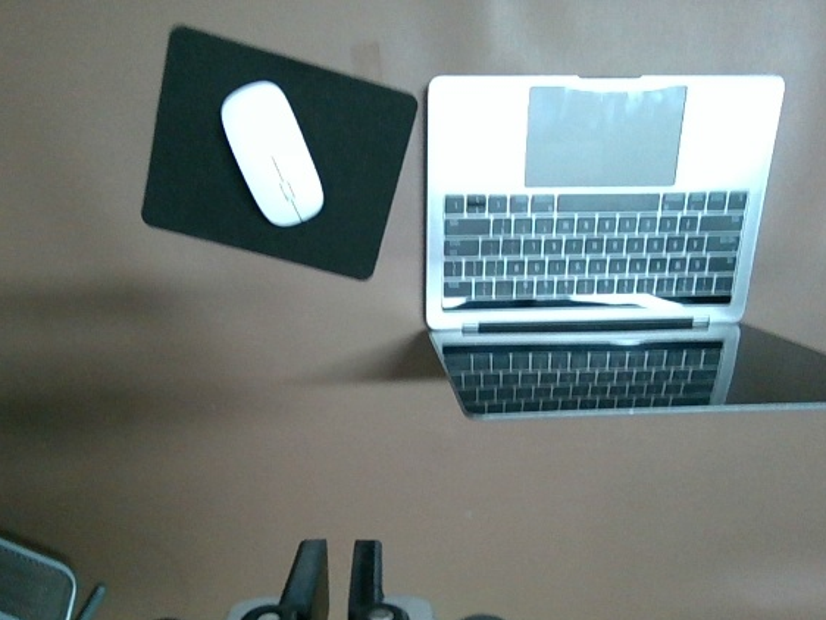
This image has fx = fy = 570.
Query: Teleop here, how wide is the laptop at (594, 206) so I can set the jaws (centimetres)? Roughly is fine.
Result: 30
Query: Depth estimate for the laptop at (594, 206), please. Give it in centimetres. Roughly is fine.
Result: 50
